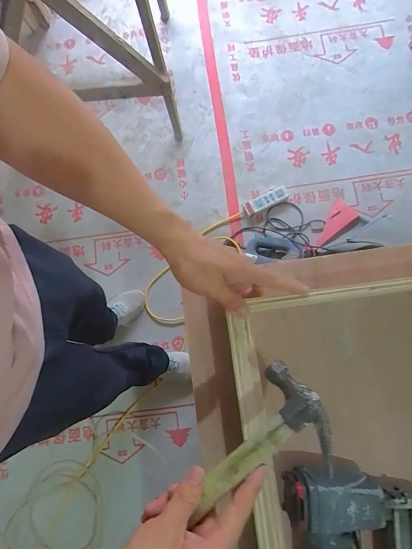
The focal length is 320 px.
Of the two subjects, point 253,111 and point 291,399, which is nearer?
point 291,399

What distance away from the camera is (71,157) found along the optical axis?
284mm

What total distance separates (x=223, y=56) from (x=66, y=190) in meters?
1.419

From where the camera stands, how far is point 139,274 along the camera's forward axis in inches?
48.91

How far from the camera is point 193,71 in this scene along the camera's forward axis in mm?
1402

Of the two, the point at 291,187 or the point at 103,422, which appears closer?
the point at 103,422

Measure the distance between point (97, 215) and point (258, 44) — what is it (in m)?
1.043

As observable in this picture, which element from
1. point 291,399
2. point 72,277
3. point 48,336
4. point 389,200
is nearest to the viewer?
point 291,399

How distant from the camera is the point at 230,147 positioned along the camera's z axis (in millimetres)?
1344

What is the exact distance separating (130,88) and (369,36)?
112.3 centimetres

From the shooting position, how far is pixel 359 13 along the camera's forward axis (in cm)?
144.6

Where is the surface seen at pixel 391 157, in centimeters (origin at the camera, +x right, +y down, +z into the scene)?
(74.5, -47.0, 128.9)

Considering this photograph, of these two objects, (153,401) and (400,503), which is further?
(153,401)

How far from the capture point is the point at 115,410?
116.0 centimetres

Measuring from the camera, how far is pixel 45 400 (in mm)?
500

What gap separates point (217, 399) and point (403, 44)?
1.744m

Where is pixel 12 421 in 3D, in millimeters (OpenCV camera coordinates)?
(-260, 197, 430)

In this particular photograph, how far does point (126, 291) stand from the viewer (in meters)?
1.218

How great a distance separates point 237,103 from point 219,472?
141.9cm

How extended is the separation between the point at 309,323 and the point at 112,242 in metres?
0.991

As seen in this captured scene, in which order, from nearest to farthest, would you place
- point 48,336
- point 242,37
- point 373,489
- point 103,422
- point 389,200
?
point 373,489
point 48,336
point 103,422
point 389,200
point 242,37

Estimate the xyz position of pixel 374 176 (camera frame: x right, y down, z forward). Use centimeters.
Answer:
(67.4, -39.2, 128.3)

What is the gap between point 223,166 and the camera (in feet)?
4.351
